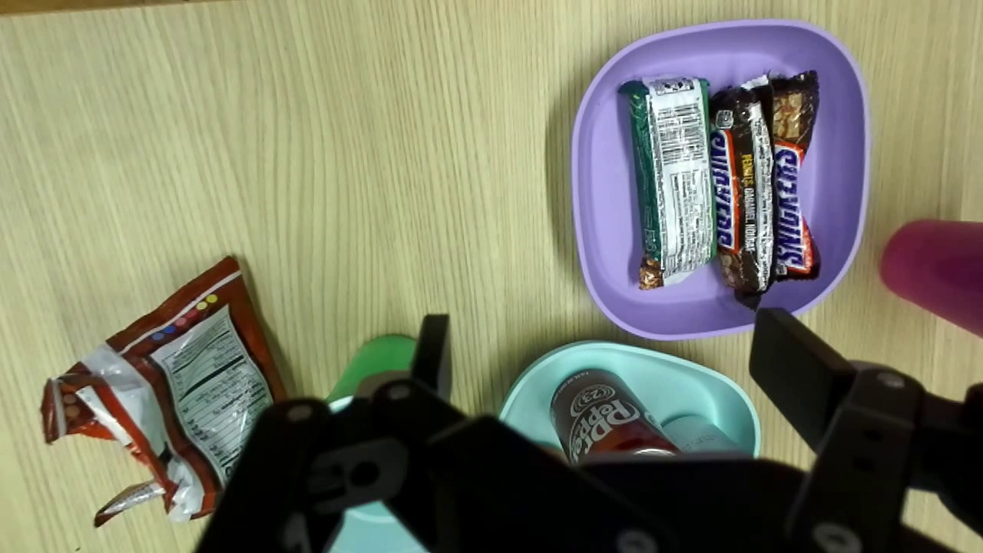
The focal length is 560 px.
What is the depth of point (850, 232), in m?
0.355
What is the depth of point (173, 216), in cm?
32.5
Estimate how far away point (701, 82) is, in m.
0.323
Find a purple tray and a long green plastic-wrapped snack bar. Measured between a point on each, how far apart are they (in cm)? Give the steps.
Purple tray: pixel (732, 51), depth ≈ 33.9 cm
Long green plastic-wrapped snack bar: pixel (666, 100), depth ≈ 32.1 cm
Offset in the image plane ≈ 5.7 cm
Depth offset = 33.9 − 32.1 = 1.8 cm
Straight-line distance = √(offset in the image plane² + depth offset²) = √(5.7² + 1.8²) = 6.0 cm
